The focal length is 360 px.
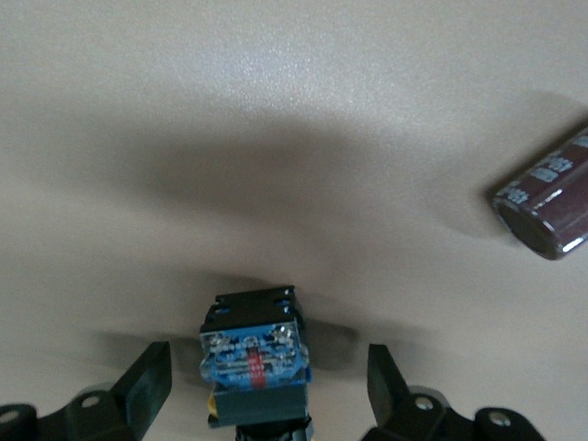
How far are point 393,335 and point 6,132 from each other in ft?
0.547

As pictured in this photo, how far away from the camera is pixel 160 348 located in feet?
0.471

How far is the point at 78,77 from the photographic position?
12.4 centimetres

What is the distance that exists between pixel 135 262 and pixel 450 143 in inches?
5.03

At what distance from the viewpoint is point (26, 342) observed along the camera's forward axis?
0.490 feet

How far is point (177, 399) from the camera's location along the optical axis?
0.158 m

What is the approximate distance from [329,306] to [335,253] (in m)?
0.023

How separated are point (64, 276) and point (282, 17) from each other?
0.127 meters

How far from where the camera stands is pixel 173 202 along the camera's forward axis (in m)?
0.135

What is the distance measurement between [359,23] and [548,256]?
103 mm

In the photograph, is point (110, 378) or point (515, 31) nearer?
point (515, 31)

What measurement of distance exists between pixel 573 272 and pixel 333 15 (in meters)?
0.138

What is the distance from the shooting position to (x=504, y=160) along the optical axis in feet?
0.438

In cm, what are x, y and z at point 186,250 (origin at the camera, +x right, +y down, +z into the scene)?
(-4.2, 1.2, 14.0)

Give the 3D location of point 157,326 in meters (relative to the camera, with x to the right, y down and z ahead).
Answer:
(-0.057, 0.044, 0.149)

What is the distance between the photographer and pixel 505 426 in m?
0.094

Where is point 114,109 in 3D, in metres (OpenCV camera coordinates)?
(-0.063, -0.039, 0.127)

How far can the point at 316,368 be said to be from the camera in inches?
6.12

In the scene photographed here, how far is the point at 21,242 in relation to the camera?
13.8 centimetres
